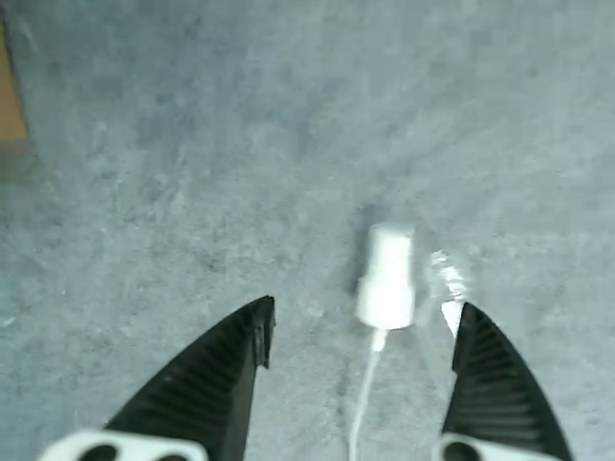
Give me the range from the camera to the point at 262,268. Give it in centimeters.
19.4 cm.
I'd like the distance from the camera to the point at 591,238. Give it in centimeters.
18.8 cm.
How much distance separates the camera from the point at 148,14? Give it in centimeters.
16.3 cm.
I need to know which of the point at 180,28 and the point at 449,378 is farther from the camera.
The point at 449,378.
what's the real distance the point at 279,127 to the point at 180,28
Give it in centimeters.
5.1 cm.
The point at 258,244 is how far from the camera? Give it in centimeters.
19.0 cm.
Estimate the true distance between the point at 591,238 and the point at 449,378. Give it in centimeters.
9.1 cm.
